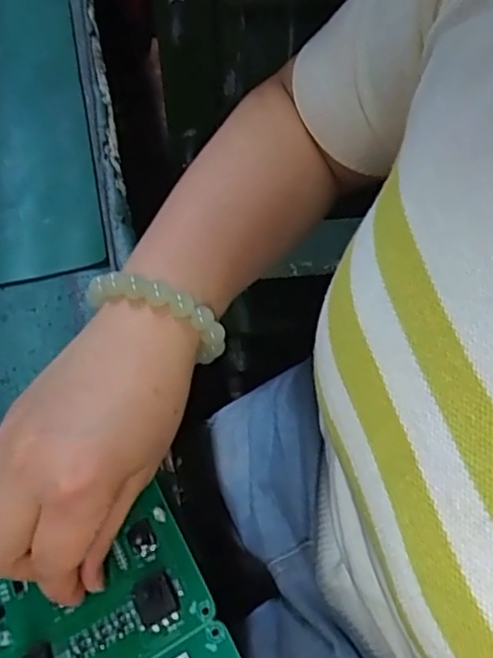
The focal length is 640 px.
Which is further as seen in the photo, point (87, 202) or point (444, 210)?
point (87, 202)

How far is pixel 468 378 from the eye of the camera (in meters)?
0.218

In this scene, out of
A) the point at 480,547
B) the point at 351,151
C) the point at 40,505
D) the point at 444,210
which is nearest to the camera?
the point at 480,547

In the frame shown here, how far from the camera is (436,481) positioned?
0.224 m

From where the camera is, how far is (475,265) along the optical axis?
0.720ft

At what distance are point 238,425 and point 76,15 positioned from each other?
409mm

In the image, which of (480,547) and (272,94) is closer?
(480,547)

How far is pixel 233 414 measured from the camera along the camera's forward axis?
615 mm

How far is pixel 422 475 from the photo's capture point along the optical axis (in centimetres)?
22.9

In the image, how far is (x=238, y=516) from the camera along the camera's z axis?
0.559m

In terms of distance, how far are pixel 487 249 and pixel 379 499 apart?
0.102 m

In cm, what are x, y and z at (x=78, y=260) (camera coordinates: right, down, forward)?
(-11.7, -4.8, 44.6)

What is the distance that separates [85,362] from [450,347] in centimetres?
16.1

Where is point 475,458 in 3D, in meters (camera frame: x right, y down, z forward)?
(0.075, 0.042, 0.213)

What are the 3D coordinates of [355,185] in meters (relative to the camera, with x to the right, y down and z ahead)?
(0.071, -0.094, 0.411)

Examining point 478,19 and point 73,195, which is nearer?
point 478,19

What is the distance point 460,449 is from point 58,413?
164 millimetres

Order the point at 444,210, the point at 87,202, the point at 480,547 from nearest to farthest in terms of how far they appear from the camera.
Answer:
1. the point at 480,547
2. the point at 444,210
3. the point at 87,202

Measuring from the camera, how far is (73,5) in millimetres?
585

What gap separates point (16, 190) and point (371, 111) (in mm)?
289

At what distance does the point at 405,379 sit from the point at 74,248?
292 mm

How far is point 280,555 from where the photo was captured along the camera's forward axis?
0.501 meters

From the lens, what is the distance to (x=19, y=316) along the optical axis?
429 millimetres
